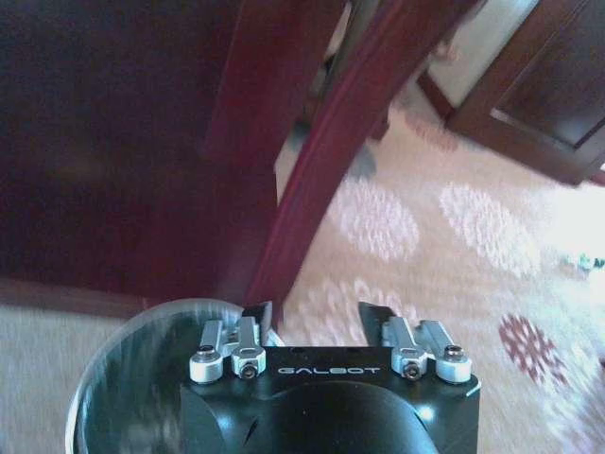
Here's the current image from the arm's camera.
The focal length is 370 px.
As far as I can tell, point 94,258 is 61 centimeters from the camera.
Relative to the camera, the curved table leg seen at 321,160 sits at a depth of 49 centimeters.
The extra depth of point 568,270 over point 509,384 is 50 centimeters.
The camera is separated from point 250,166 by 86 centimeters.
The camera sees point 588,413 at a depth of 93 centimeters.
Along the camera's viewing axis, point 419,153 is 157 centimeters out.
